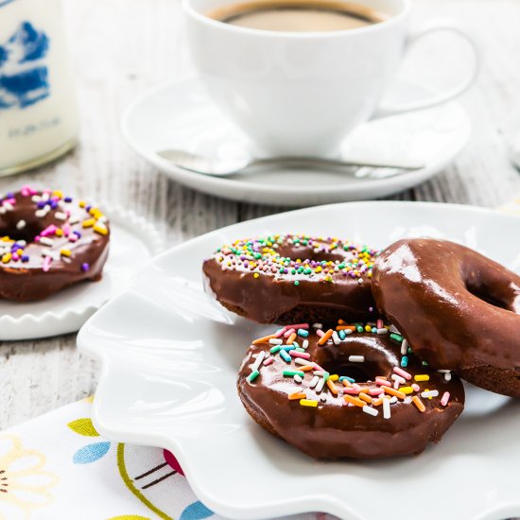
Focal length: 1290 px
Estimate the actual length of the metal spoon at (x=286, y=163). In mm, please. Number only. 120
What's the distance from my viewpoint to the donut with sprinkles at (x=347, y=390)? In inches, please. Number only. 15.5
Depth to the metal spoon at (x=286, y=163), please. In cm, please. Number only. 58.5
